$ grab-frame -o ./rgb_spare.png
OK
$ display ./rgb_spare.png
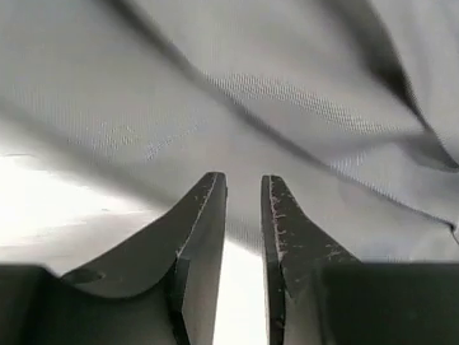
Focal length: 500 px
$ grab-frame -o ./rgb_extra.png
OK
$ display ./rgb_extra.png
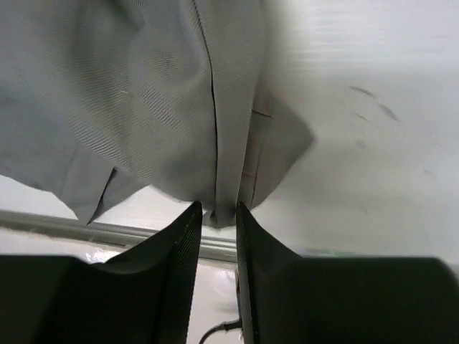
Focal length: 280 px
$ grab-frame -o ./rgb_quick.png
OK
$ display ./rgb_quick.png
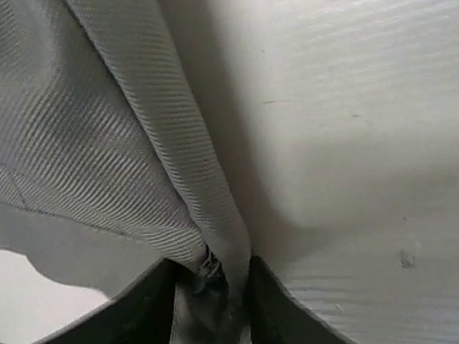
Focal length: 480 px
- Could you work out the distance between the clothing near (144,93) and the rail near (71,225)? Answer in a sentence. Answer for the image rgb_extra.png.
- The clothing near (144,93) and the rail near (71,225) are 0.279 m apart.
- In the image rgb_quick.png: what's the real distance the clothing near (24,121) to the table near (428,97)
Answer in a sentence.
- A string stretched from the clothing near (24,121) to the table near (428,97) would measure 0.093 m.
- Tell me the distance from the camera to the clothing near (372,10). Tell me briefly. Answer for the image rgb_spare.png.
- The clothing near (372,10) sits 0.202 m from the camera.
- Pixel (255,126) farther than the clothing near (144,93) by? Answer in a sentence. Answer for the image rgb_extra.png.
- The camera's distance to pixel (255,126) is greater than its distance to the clothing near (144,93) by 0.074 m.
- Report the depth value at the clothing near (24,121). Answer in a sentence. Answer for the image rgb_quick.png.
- The distance between the lens and the clothing near (24,121) is 0.120 m.
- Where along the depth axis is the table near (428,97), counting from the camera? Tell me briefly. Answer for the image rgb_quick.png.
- The table near (428,97) sits 0.095 m from the camera.
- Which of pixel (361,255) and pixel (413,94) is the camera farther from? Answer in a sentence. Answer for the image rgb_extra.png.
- From the camera's viewpoint, the farther of pixel (361,255) and pixel (413,94) is pixel (361,255).
